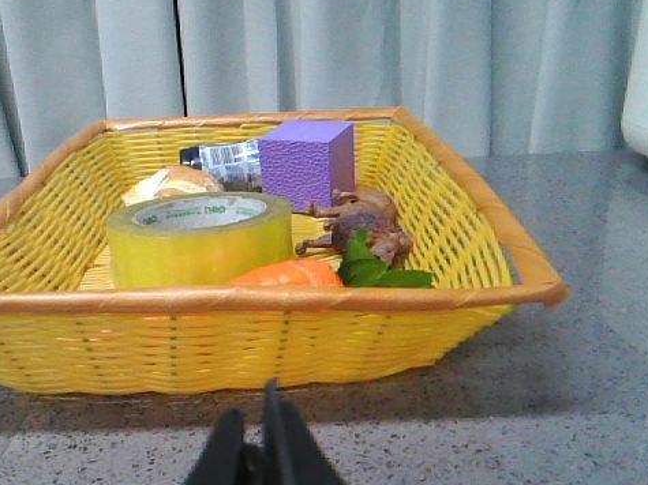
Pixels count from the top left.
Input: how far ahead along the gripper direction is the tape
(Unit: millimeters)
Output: 239 mm.
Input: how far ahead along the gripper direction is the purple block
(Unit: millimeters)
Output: 416 mm.
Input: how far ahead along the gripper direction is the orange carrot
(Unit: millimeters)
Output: 210 mm.
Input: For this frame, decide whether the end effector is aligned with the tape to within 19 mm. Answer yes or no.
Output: No.
